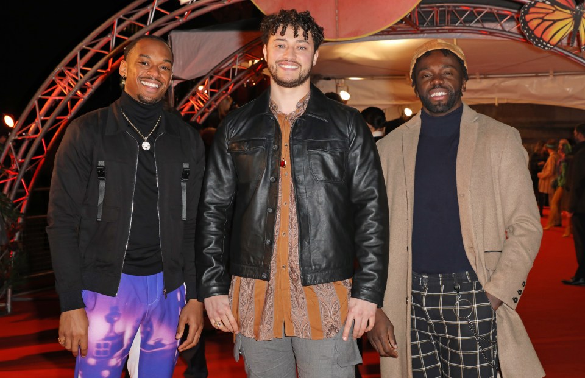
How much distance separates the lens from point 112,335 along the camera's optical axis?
255 cm

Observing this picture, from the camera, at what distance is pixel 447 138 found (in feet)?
9.28

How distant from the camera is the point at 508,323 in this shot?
2.60 meters

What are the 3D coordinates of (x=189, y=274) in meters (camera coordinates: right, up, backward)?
(-0.48, -0.40, -2.76)

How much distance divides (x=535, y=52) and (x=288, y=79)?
27.7 ft

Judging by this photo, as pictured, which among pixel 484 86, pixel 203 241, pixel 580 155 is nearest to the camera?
pixel 203 241

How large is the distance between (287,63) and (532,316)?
539 cm

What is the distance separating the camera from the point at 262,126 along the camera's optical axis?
2.50 metres

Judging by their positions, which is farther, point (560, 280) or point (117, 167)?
point (560, 280)

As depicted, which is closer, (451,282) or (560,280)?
(451,282)

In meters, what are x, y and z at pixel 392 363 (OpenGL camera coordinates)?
(0.47, -0.82, -2.79)

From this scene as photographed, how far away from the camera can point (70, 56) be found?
7.38 m

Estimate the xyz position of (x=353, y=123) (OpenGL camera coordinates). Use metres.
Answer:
(0.25, 0.27, -2.46)

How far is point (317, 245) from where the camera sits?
238 cm

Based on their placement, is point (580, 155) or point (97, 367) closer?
point (97, 367)

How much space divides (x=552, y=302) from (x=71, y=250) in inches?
252

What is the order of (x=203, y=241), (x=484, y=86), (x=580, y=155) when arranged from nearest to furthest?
(x=203, y=241), (x=580, y=155), (x=484, y=86)

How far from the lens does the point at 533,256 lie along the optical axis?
8.73 feet

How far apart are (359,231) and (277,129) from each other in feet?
1.79

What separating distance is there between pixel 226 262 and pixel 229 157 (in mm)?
451

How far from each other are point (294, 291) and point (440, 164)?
3.04ft

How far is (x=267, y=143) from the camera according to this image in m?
2.48

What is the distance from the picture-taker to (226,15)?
1811cm
